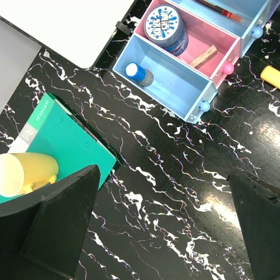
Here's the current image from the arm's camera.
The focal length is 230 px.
Query: Robot hand: nearer to the round blue disc at (x=165, y=26) or to the dark-red pen at (x=219, y=9)?
A) the dark-red pen
B) the round blue disc
Result: B)
Query: What's the spacing between the jaw tips and the yellow cup at (x=20, y=173)?
A) 173.5 cm
B) 64.7 cm
C) 106.0 cm
D) 39.5 cm
Result: D)
Query: Looking at the image, how far left or right of the fingertips is the green notebook at (x=67, y=141)?
A) 21.5 cm left
B) 21.5 cm right
Result: A)
Query: Would the hand remain short of the green notebook at (x=67, y=141) following a 20 cm forward move along its axis?
A) Yes
B) No
Result: A)
